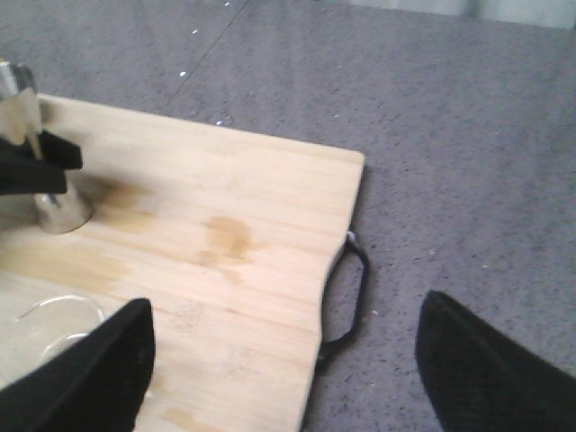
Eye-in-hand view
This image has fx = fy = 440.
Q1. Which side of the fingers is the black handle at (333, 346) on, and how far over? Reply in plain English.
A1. To line the gripper up with the black handle at (333, 346), it needs to move 2.7 cm right.

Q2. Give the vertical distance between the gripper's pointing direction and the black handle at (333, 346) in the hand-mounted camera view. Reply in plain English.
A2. In the end effector frame, the vertical misalignment between the approach axis and the black handle at (333, 346) is 10.7 cm down.

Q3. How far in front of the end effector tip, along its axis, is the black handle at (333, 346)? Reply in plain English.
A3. Counting only the direction the gripper points, the black handle at (333, 346) is ahead of the jaw tips by 12.7 cm.

